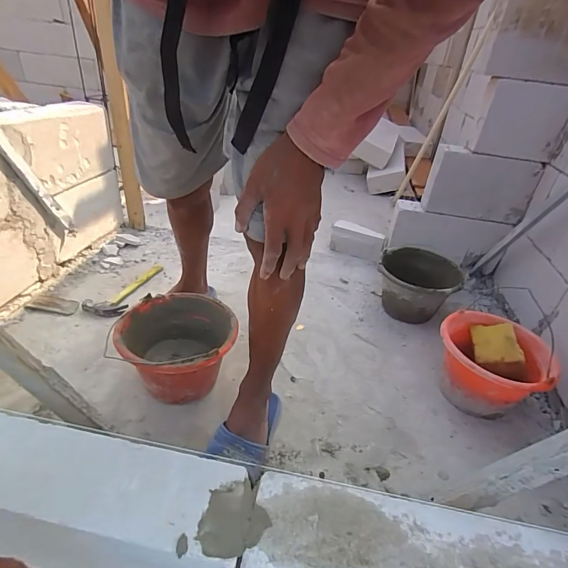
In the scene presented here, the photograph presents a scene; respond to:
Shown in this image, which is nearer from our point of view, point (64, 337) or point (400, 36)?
point (400, 36)

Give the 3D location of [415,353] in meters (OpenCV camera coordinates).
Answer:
(0.349, 0.186, 0.960)

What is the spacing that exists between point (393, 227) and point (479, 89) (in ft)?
3.52

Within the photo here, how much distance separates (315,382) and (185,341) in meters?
0.33

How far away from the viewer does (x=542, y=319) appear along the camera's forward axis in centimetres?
93.2

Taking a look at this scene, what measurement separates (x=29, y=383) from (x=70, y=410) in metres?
0.07

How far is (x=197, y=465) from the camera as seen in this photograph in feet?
1.43

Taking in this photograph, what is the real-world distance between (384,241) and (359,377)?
0.60 m

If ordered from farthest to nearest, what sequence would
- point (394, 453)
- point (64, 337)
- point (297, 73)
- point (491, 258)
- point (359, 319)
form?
point (491, 258)
point (359, 319)
point (64, 337)
point (394, 453)
point (297, 73)

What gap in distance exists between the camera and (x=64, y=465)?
42.9 centimetres

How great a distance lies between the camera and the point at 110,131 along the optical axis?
1208 millimetres

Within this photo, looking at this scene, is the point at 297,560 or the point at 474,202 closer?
the point at 297,560

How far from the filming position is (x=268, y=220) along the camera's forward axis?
1.427 ft

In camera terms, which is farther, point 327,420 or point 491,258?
point 491,258

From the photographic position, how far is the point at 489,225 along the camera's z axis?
1.16m

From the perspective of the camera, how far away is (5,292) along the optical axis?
0.92 m

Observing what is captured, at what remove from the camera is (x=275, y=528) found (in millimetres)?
382

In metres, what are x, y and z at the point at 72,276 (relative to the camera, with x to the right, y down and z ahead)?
(-0.629, -0.021, 1.103)

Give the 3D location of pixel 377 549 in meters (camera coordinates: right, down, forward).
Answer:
(0.097, 0.275, 0.371)

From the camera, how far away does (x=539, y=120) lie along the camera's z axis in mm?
1003

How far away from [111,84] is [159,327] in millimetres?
810

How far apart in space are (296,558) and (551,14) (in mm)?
1241

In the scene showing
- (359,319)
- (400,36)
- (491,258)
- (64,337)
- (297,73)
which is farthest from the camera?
(491,258)
